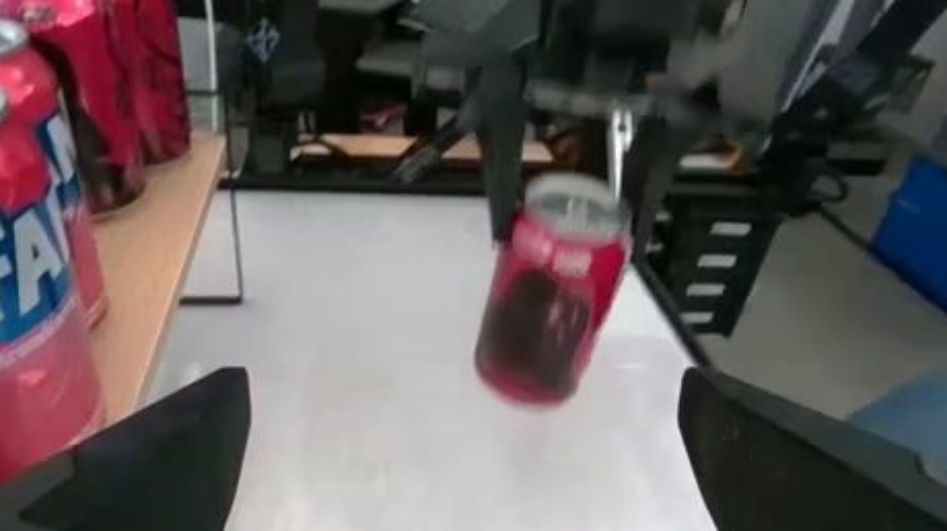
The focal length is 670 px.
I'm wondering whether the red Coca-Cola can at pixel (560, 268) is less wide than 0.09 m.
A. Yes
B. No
A
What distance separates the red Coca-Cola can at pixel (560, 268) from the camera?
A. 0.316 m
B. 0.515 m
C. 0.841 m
A
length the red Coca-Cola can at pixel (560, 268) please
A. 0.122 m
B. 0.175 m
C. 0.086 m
A
